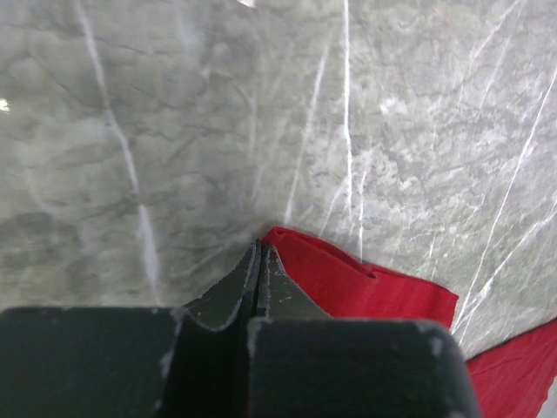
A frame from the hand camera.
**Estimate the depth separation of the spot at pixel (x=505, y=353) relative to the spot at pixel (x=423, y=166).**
The front-to-back separation from the spot at pixel (x=423, y=166) back to the spot at pixel (x=505, y=353) is 15.8 cm.

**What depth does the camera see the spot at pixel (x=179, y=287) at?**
The depth of the spot at pixel (x=179, y=287) is 14.0 cm.

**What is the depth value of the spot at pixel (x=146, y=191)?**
The distance from the camera to the spot at pixel (x=146, y=191) comes out to 12.2 cm.

